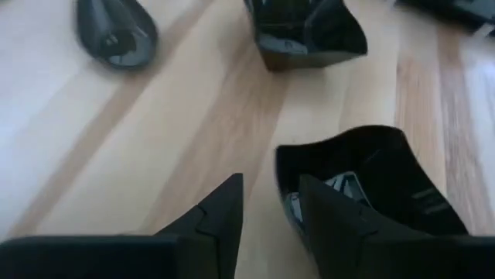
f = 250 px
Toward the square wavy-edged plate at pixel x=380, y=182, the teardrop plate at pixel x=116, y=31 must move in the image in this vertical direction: down.
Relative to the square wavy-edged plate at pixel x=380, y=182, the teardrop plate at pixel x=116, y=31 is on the left in the image.
